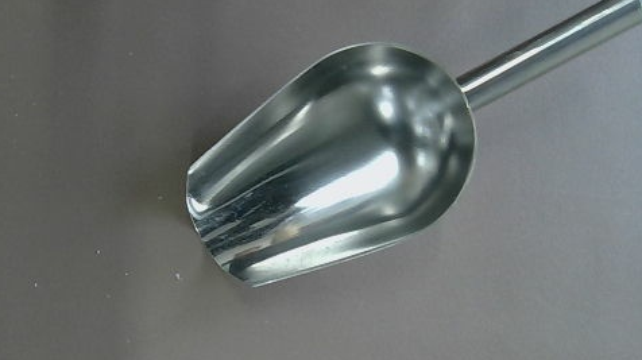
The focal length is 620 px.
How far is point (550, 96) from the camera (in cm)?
34.9
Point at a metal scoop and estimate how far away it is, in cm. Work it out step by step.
Pixel: (332, 190)
Endpoints: (373, 43), (465, 181)
Size in pixels = √((465 - 373)² + (181 - 43)²) = 166 px
True size ≈ 8.1 cm
Depth = focal length × true size / size in pixels = 620 × 8.1 / 166 = 30.3 cm
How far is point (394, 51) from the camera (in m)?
0.30
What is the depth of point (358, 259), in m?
0.35
